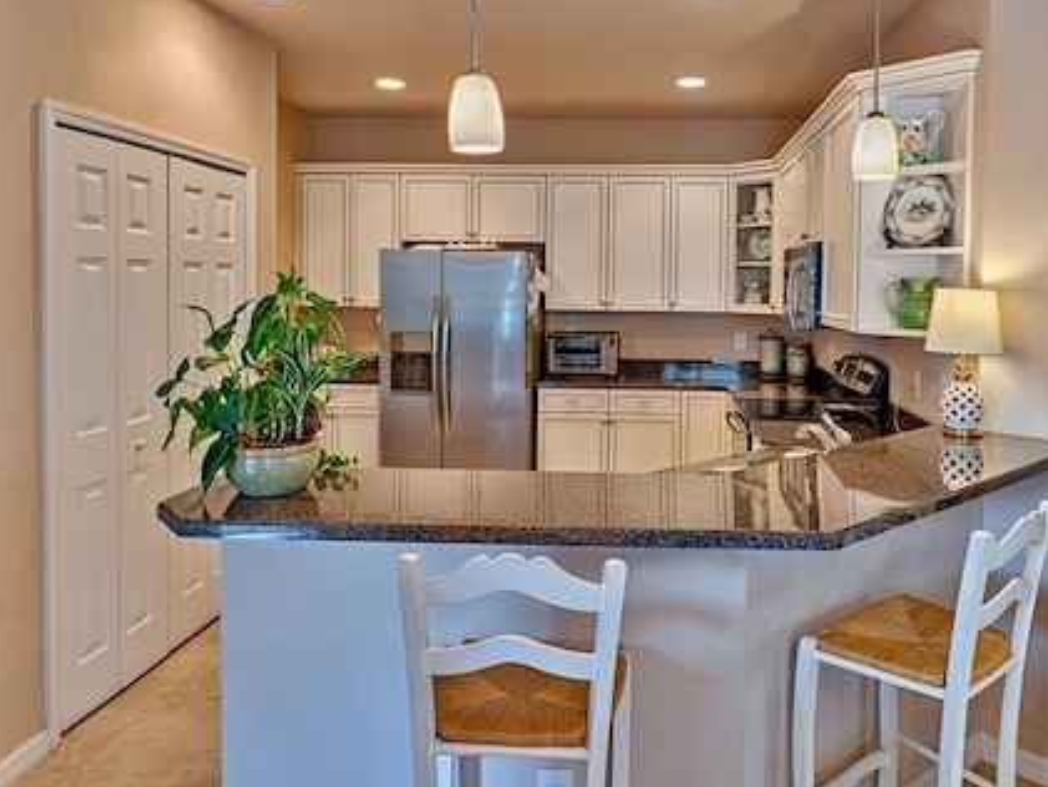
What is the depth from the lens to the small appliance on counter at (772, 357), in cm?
499.6
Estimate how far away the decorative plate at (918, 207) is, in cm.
271.5
